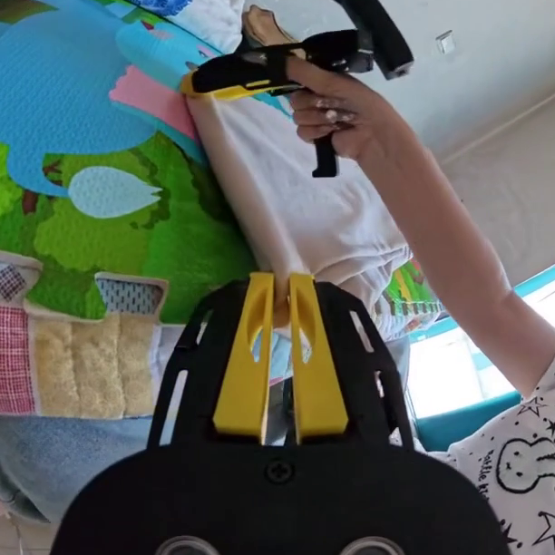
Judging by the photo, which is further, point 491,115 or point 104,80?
point 491,115

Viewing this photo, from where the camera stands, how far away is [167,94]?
0.745 ft

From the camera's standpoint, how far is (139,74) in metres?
0.205

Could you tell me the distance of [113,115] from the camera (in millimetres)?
161

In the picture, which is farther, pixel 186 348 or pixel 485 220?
pixel 485 220

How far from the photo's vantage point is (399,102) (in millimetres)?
1105

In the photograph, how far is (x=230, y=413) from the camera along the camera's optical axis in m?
0.064

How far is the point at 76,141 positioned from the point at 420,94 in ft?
5.317

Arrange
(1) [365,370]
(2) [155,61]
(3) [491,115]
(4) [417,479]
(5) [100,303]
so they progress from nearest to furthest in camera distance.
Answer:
(4) [417,479] < (1) [365,370] < (5) [100,303] < (2) [155,61] < (3) [491,115]

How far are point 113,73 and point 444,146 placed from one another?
212.2 centimetres

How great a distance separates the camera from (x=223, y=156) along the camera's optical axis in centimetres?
20.2

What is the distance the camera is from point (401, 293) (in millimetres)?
480

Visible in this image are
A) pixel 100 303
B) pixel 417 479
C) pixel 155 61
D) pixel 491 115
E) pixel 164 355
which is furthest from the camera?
pixel 491 115

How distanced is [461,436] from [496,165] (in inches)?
86.78

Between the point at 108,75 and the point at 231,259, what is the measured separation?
0.228 metres

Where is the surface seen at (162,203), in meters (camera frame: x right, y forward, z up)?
(-0.082, 0.168, 0.052)

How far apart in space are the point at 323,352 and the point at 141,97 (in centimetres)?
27.6

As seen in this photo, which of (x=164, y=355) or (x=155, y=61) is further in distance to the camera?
(x=155, y=61)

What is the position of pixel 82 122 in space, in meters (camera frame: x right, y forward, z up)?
(-0.145, 0.135, 0.112)

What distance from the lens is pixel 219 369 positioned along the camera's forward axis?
7.6 centimetres

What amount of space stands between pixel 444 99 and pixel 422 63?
36.9cm

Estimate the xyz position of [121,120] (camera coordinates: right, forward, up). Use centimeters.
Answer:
(-13.1, 16.5, 12.9)

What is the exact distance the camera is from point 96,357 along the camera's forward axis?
0.117 meters
